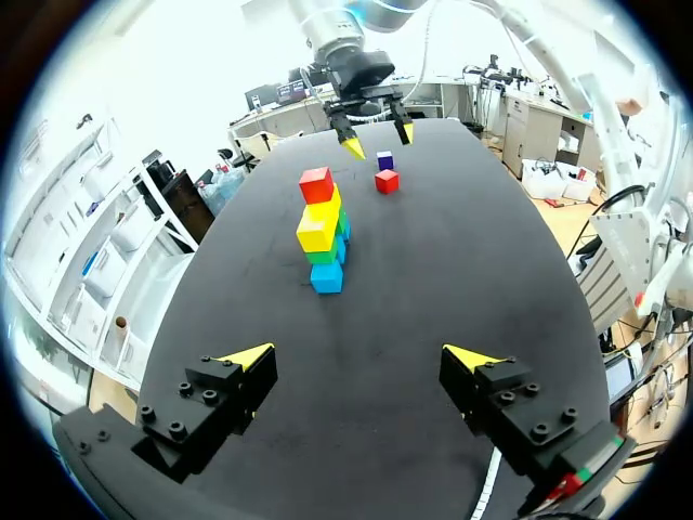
Prompt: I'm wondering how far the surface at column 348, row 389 is from the surface at column 522, row 196. Give it in centimetres. Reply in plain English.
Response: Between the surface at column 522, row 196 and the surface at column 348, row 389, the distance is 42.6 centimeters.

Prompt: The surface at column 522, row 196: less than 74 centimeters from camera?
Response: yes

Prompt: Along the viewing direction, how far away is the surface at column 191, row 327, in centimetres? Reply in plain English.
Response: By my estimate, the surface at column 191, row 327 is 27.9 centimeters from the camera.

Prompt: Give me the difference in range between the surface at column 229, row 146 and the surface at column 348, row 389, the first being farther. Give it in centimetres. Reply in plain English.
Response: The extra depth of the surface at column 229, row 146 over the surface at column 348, row 389 is 210.6 centimeters.

Prompt: If I'm looking through this camera, how far away is the surface at column 348, row 231, in centimetres? Reply in plain English.
Response: The depth at the surface at column 348, row 231 is 33.1 centimeters.

Prompt: depth of the surface at column 249, row 127
Give it in centimetres. Reply in plain English.
Response: The depth of the surface at column 249, row 127 is 261.5 centimeters.

Prompt: distance from camera to the surface at column 285, row 93, in centimetres? Reply in plain English.
Response: The photo places the surface at column 285, row 93 at a depth of 200.5 centimeters.

Prompt: Could you work out the distance between the surface at column 229, row 146 and the surface at column 249, row 127, in centimetres? Reply in plain English.
Response: The distance separating the surface at column 229, row 146 and the surface at column 249, row 127 is roughly 58.4 centimeters.

